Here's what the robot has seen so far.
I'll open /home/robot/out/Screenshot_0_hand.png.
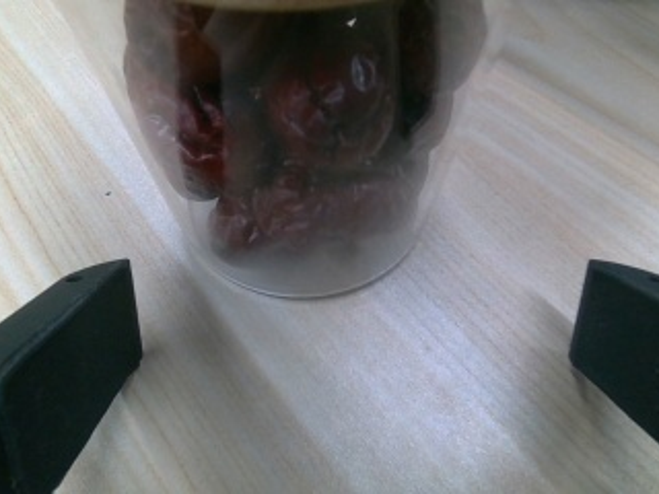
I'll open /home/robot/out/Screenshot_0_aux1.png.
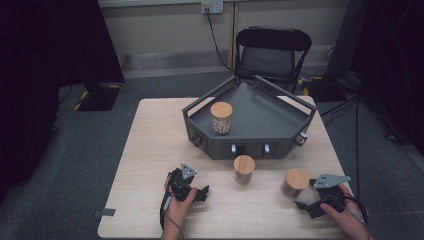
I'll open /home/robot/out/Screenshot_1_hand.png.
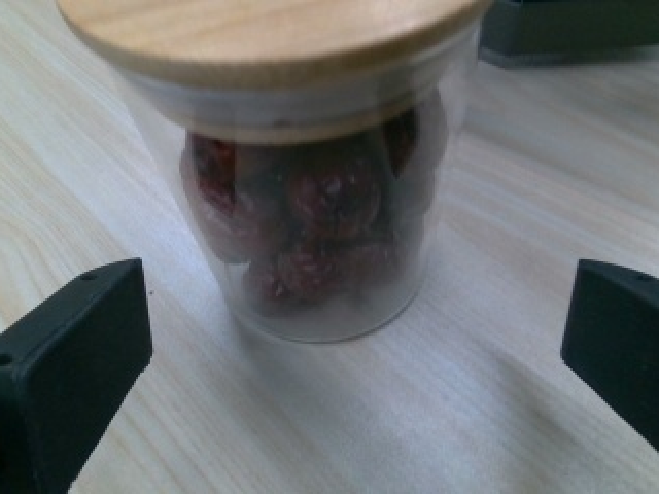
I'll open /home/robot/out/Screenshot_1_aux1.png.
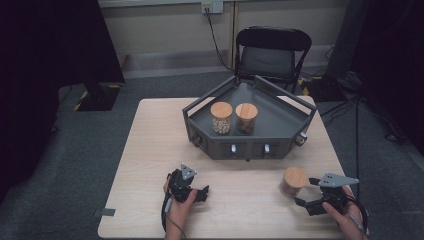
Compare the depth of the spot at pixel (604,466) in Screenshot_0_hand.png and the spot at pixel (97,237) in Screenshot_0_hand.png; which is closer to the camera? the spot at pixel (604,466) in Screenshot_0_hand.png
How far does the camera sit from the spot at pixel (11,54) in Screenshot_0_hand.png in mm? The depth is 200 millimetres.
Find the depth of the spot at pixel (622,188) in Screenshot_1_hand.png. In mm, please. Roughly 151 millimetres from the viewpoint.
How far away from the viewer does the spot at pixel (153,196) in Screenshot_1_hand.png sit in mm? The spot at pixel (153,196) in Screenshot_1_hand.png sits about 156 millimetres away.
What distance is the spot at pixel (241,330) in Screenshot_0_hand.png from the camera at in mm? Maybe 141 millimetres.
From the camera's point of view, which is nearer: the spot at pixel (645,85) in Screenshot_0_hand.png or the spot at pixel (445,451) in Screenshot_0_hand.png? The spot at pixel (445,451) in Screenshot_0_hand.png is closest.
